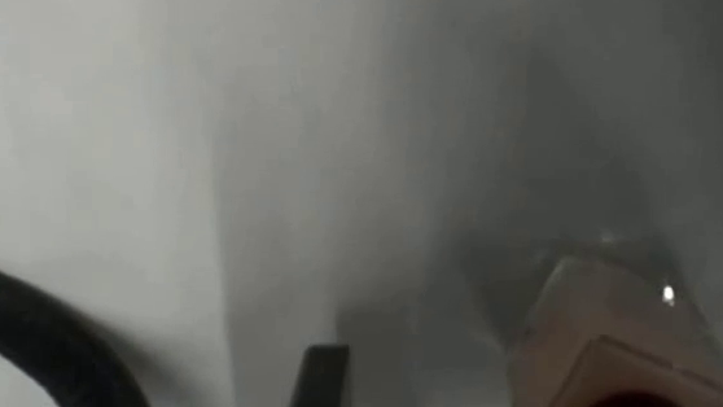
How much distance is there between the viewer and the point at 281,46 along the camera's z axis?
170 millimetres

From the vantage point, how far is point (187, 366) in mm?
187

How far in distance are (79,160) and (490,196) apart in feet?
0.248

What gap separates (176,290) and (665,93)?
9.7 cm

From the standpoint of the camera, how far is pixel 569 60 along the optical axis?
0.164 metres

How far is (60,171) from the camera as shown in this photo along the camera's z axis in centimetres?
18.0

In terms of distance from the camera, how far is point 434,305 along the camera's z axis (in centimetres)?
17.8

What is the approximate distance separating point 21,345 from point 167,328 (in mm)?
27

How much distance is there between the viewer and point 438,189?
0.172 metres

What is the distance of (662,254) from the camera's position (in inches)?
6.69

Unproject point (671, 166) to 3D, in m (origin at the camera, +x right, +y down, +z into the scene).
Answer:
(0.055, -0.007, 0.166)

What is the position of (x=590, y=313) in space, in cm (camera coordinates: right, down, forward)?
(3.5, 1.7, 14.4)

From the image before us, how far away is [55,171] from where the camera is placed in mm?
180

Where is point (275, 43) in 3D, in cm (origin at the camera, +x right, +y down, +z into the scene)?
(-1.5, -2.8, 17.0)

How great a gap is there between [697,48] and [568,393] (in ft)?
0.217

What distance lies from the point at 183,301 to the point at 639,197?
0.287ft

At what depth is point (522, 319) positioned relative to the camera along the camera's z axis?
0.176 meters

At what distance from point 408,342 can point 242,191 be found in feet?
0.139
